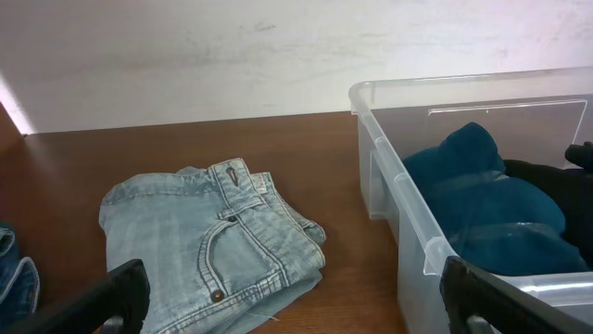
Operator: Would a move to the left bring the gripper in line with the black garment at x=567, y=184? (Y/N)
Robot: N
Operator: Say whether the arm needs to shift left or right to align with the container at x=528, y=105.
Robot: I'm going with right.
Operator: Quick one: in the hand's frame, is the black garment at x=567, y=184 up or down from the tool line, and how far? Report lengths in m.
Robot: Move 0.069 m down.
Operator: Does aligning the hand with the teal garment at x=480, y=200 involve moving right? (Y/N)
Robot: Y
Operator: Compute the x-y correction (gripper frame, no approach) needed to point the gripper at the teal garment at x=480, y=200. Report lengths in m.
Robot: Shift 0.163 m right and 0.070 m down.
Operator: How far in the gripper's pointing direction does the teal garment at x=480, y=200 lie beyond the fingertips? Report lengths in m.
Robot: That'd be 0.154 m.
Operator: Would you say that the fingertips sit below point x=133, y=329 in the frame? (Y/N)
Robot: N.
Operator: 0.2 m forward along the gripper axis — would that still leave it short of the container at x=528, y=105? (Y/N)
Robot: Y
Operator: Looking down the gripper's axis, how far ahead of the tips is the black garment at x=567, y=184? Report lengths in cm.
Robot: Looks like 18.3 cm.
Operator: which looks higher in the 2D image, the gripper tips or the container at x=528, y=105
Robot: The container at x=528, y=105 is higher in the 2D image.
